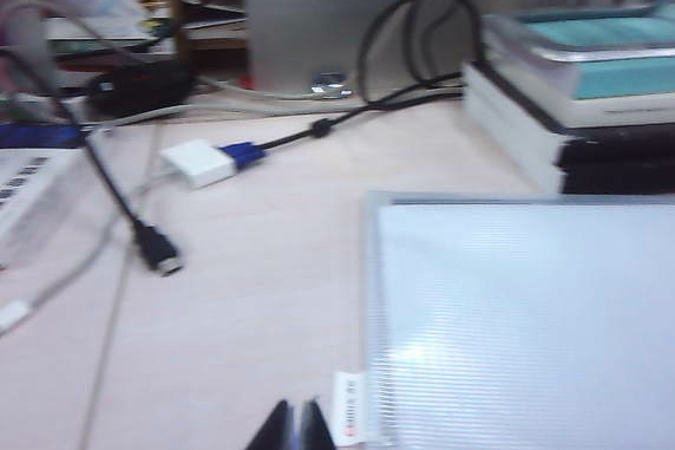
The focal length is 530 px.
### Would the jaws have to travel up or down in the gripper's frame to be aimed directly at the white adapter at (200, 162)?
Shift down.

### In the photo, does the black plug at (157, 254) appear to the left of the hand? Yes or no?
yes

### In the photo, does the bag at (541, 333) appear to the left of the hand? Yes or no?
no

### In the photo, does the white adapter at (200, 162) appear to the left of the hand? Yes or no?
yes

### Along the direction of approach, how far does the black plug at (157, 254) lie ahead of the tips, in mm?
It's 225 millimetres.

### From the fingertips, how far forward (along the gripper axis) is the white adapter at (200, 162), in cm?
35 centimetres from the fingertips.

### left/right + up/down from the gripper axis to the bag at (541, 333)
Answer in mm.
Move 116 millimetres right and 132 millimetres down.

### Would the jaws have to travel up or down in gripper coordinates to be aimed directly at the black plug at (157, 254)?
You'd move down.

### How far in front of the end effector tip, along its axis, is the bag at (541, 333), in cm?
Around 17 centimetres to go.

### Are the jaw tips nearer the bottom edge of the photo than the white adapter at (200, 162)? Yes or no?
Yes.

